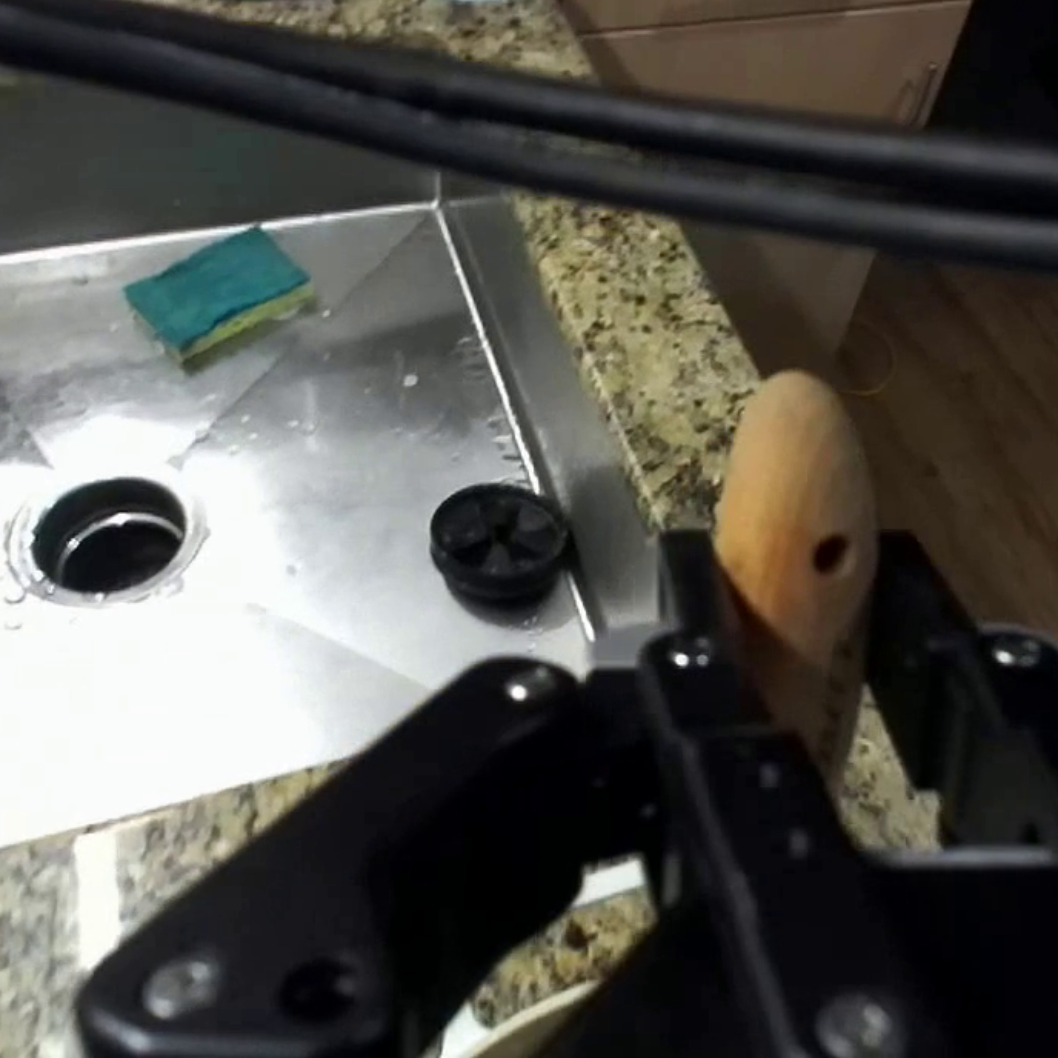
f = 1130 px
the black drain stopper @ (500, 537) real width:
3.3 inches
